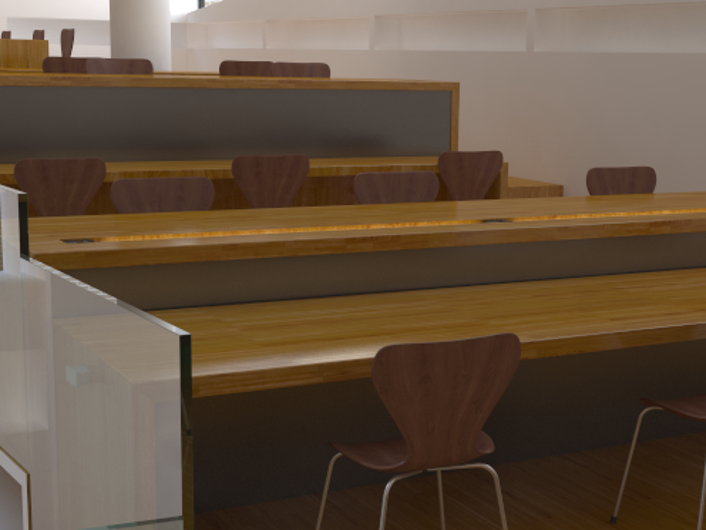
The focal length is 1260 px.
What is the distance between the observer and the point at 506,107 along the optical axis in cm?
810

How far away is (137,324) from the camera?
2.69 m

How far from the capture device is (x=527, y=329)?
3.38m

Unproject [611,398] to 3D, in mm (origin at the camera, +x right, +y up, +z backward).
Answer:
(896, -462, -4318)

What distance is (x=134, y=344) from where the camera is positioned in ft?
8.90

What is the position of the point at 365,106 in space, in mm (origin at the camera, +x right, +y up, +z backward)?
(69, 866, -6930)

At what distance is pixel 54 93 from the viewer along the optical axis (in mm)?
6212

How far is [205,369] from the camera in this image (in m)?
2.92

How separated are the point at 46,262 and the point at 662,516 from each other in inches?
74.8

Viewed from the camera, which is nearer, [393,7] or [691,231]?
[691,231]

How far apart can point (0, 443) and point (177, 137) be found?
300 centimetres

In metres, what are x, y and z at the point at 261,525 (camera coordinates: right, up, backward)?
(-0.26, -0.74, -3.61)

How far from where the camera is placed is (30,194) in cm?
554

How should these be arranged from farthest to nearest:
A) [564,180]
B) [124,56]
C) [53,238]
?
1. [124,56]
2. [564,180]
3. [53,238]

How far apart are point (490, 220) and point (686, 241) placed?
727 mm

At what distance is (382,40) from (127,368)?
730 cm

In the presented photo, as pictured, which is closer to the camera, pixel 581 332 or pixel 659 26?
pixel 581 332

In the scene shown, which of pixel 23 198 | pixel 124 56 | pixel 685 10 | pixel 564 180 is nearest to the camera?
pixel 23 198

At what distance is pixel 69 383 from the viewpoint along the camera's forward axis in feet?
10.3

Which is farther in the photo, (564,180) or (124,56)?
(124,56)

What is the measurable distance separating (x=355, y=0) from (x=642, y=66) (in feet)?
12.0

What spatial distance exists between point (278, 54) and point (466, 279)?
25.3 ft

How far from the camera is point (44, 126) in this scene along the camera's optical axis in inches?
245
